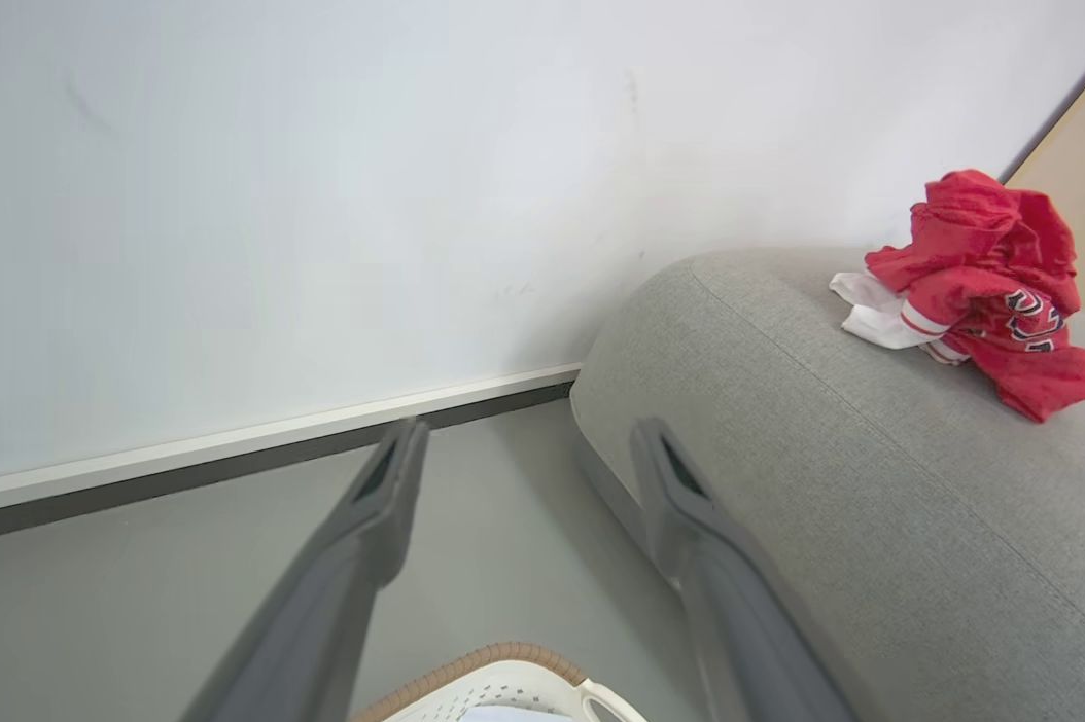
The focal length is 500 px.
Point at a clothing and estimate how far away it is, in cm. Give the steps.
Pixel: (977, 279)
Edges: (954, 364), (1036, 191)
Size in the image = √((1036 - 954)² + (364 - 191)²) = 191 px
Real size ≈ 14.4 cm
Distance = focal length × real size / size in the image = 500 × 14.4 / 191 = 37.7 cm
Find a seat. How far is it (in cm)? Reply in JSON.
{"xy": [884, 494], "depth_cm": 36.7}
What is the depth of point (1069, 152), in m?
0.955
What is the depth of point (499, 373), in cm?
69.0
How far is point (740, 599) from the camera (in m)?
0.064
